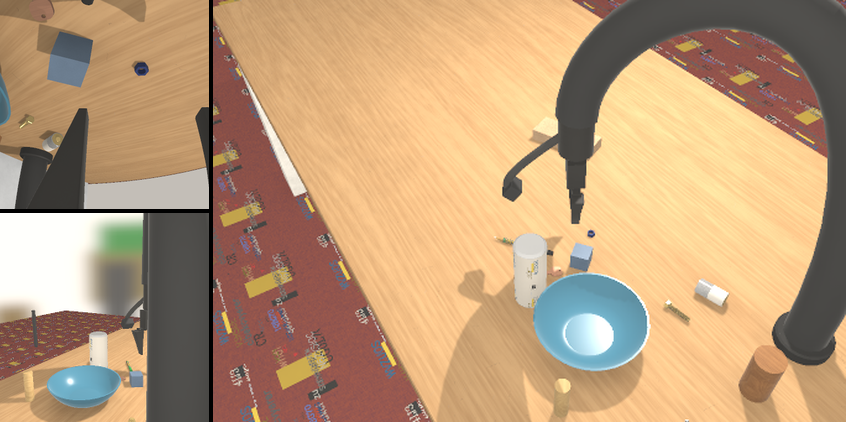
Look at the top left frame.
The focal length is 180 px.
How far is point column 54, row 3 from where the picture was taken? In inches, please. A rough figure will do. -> The camera is 5 inches from point column 54, row 3.
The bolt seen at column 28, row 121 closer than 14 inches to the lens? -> yes
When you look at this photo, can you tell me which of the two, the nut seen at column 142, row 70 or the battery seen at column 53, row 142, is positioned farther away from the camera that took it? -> The battery is the more distant one.
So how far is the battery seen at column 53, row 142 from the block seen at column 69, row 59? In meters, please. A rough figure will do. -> They're about 0.22 meters apart.
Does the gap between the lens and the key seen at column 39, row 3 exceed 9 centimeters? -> yes
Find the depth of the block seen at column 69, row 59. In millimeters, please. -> That's 138 millimeters.
